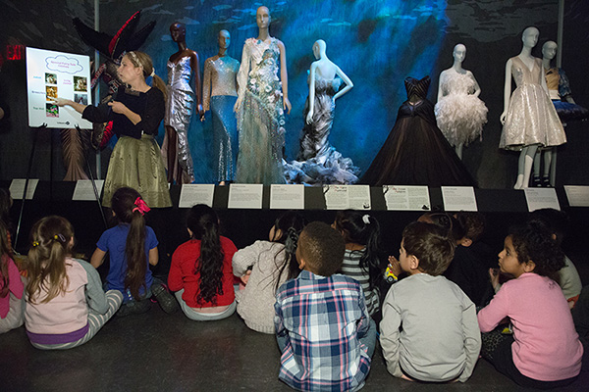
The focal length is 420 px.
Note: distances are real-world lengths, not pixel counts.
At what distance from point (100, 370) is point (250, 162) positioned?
2886 mm

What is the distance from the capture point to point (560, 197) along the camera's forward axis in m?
4.30

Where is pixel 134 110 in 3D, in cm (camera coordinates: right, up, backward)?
(-128, 69, -338)

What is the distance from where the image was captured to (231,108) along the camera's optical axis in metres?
5.12

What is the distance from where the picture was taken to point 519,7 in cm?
666

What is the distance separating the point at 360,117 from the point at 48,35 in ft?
15.4

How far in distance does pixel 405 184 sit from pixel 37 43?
16.7ft

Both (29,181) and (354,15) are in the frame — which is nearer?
(29,181)

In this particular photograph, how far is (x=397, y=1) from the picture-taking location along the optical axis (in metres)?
6.86

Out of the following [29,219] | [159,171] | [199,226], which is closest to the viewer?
[199,226]

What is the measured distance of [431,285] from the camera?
76.5 inches

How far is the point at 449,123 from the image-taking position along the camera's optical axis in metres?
5.17

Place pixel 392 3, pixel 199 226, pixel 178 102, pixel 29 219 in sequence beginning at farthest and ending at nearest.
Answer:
1. pixel 392 3
2. pixel 178 102
3. pixel 29 219
4. pixel 199 226

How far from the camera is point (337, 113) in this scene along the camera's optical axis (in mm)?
7051

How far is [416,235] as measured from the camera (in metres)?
1.99

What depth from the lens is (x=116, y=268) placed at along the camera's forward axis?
289cm

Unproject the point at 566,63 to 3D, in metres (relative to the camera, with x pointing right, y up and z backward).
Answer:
(3.88, 1.89, -5.98)

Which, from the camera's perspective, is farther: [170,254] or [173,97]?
[173,97]

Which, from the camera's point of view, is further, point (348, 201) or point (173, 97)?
point (173, 97)

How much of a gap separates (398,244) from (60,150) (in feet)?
15.4

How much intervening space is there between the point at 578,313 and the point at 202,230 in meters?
2.31

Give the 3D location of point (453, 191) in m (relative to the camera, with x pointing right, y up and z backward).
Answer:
(1.60, 0.04, -4.25)

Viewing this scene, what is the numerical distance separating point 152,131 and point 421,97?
3.09 meters
